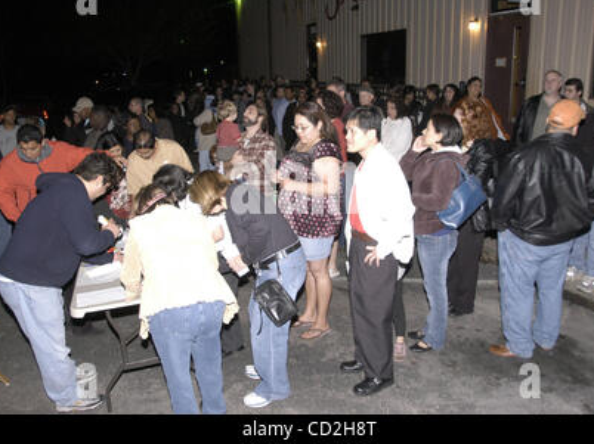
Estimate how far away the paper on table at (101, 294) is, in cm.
336.7
